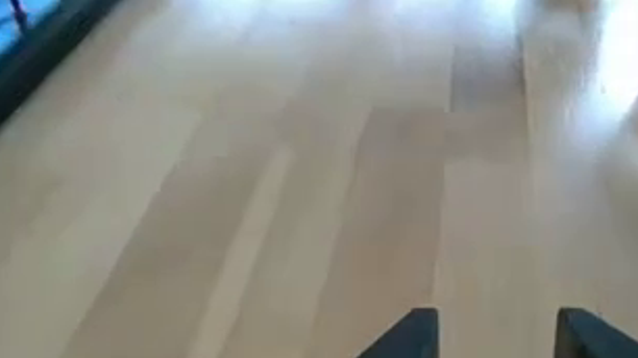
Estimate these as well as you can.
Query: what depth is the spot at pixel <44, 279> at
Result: 30.8 centimeters.
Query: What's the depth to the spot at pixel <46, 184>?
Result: 36.1 centimeters.
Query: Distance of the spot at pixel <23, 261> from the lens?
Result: 31.8 centimeters.
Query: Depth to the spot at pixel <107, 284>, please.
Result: 30.5 centimeters.
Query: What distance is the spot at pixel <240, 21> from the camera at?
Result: 50.4 centimeters.
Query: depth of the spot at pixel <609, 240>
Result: 32.2 centimeters.
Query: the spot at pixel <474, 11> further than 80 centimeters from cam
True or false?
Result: False.
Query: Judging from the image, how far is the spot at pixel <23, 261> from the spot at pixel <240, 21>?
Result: 25.0 centimeters.
